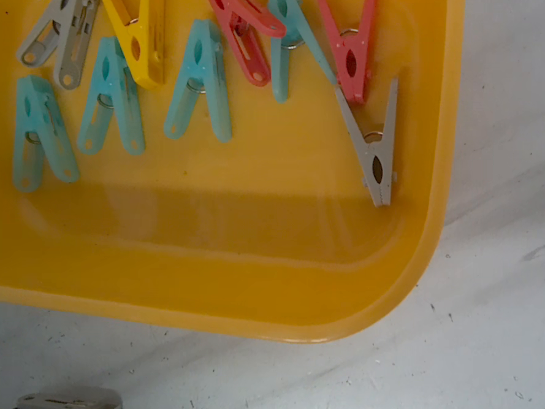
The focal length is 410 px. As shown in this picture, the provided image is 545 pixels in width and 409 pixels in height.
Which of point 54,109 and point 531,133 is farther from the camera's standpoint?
point 54,109

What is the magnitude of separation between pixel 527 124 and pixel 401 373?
0.414ft

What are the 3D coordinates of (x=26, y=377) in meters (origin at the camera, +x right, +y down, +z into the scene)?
(-0.129, 0.089, 0.269)

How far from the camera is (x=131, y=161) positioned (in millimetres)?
239

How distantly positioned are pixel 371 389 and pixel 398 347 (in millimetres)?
24

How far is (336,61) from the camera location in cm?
19.2

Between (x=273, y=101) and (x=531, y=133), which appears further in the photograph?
(x=273, y=101)

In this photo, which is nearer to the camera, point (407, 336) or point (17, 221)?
point (407, 336)

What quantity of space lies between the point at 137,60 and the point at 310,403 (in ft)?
0.580

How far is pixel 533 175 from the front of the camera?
0.549 ft

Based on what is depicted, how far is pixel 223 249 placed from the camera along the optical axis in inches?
8.67

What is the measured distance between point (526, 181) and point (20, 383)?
11.35 inches

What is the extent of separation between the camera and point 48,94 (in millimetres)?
250

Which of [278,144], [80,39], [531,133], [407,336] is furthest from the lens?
[80,39]

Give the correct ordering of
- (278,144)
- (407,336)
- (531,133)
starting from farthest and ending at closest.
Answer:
(278,144), (407,336), (531,133)

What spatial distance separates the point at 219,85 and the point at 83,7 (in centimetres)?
7.7

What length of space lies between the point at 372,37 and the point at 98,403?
228 mm

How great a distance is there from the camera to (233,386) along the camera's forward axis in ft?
0.731

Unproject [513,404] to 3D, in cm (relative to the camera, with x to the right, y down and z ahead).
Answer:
(11.1, 8.7, 16.9)

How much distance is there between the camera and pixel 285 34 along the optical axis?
7.75 inches

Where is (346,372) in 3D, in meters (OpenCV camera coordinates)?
(0.037, 0.078, 0.200)

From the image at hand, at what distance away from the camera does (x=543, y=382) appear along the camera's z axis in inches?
6.44

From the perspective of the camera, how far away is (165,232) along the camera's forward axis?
232 millimetres
